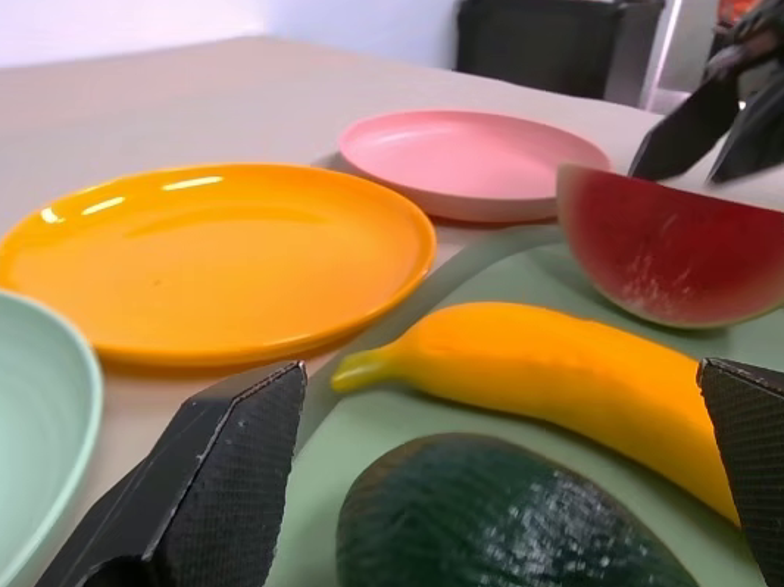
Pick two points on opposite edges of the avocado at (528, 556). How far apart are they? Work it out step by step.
Real size ≈ 6.8 cm
Edges: (337, 556), (674, 556)
Size in pixels = 674 − 337 = 337 px
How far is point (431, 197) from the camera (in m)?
0.339
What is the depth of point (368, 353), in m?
0.208
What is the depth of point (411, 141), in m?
0.467
